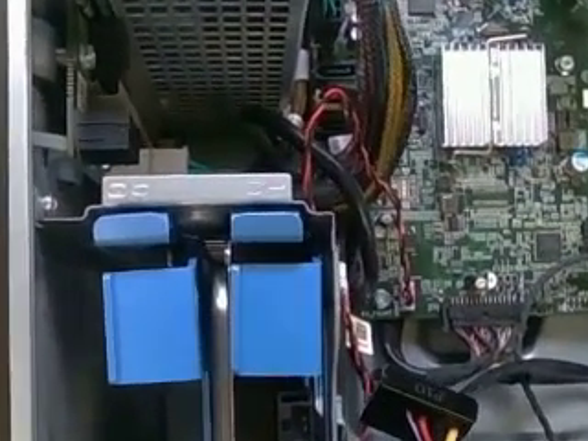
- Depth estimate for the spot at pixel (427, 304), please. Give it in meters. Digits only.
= 0.312
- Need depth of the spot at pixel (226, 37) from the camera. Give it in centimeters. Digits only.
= 22.6
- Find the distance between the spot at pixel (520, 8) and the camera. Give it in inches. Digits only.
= 13.1
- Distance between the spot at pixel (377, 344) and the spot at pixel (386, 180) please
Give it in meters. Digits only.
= 0.080
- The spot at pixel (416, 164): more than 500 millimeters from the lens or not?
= No
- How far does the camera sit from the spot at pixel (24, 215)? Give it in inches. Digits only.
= 6.3
